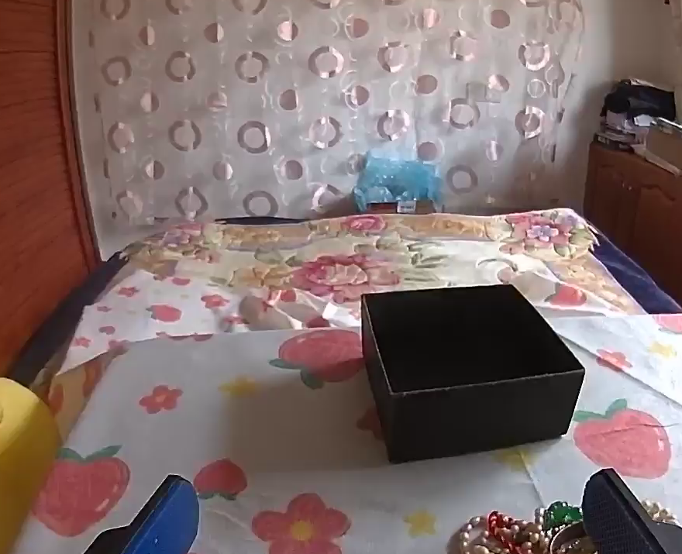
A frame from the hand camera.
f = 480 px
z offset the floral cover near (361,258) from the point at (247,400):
958 millimeters
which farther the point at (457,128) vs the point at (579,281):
the point at (457,128)
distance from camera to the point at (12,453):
438 millimeters
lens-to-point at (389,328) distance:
372 millimeters
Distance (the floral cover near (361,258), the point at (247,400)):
977 millimeters
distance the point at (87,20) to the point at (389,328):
2241 millimeters
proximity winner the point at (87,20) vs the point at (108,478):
the point at (108,478)
